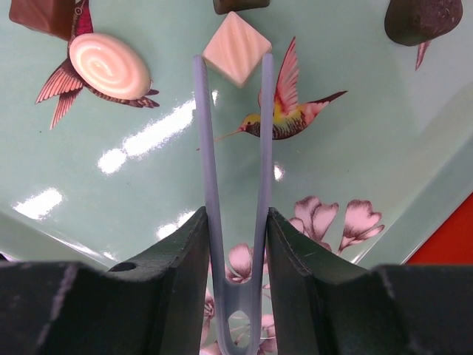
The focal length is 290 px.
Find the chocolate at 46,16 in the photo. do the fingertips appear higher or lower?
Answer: In the photo, the fingertips appear lower than the chocolate at 46,16.
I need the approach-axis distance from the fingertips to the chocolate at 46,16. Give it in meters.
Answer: Close to 0.054 m.
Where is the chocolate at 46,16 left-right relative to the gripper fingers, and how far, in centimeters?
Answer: Roughly 8.4 cm left.
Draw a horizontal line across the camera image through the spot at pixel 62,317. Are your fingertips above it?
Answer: Yes.
